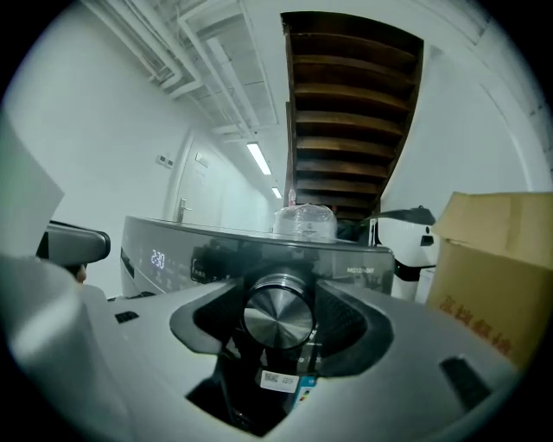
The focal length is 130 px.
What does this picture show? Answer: A wide-angle view from a gripper facing an appliance with a silver knob and a lit display, in a white-walled room with a dark wooden staircase overhead and a cardboard box on the right.
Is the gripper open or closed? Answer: The gripper is open, with its two jaws apart on either side of the silver knob.
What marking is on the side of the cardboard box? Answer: Reddish printed characters
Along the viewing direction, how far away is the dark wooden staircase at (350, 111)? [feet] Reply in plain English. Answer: Looks like 3 feet.
